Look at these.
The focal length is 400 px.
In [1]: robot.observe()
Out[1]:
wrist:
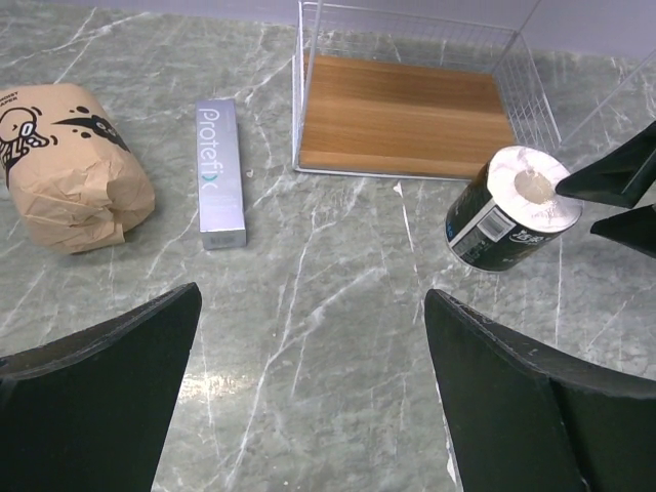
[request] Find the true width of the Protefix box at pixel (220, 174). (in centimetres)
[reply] 4.3
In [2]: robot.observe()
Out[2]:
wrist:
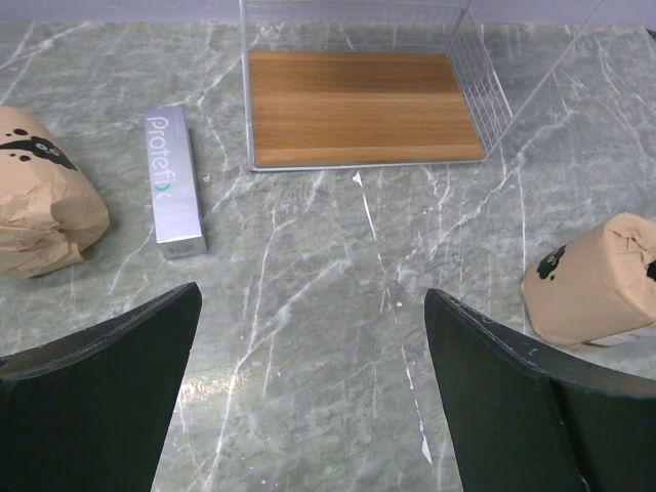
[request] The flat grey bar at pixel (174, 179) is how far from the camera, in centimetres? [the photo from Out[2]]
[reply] 40.7
